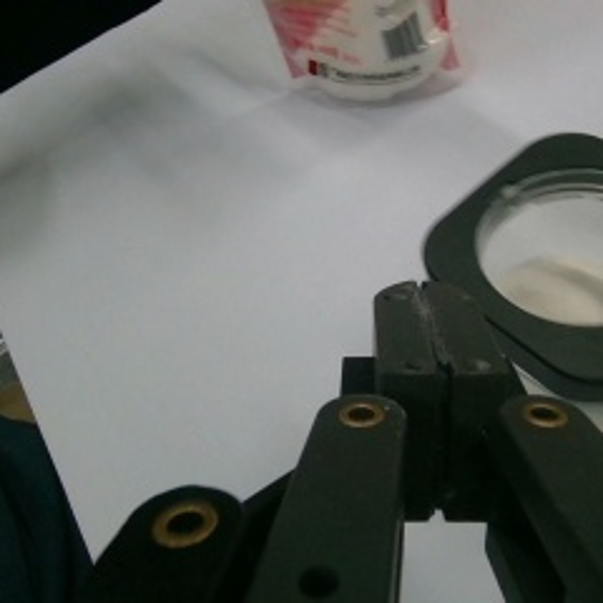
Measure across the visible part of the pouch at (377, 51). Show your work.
Actual size ≈ 10.9 cm
Edges: (282, 51), (456, 51)
Apparent size = 456 - 282 = 174 px
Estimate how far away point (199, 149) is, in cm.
36.1
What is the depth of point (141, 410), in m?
0.258
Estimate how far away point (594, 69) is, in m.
0.309
